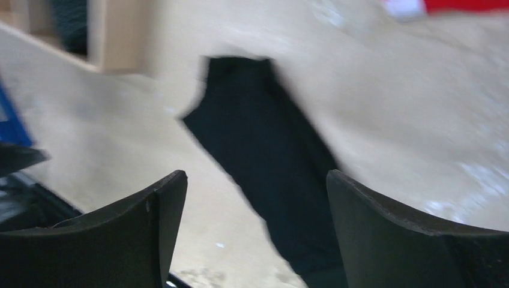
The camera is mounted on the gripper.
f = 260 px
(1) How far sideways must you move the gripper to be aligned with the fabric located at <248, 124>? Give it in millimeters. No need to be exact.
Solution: Left 8 mm
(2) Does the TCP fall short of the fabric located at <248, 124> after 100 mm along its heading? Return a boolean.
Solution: False
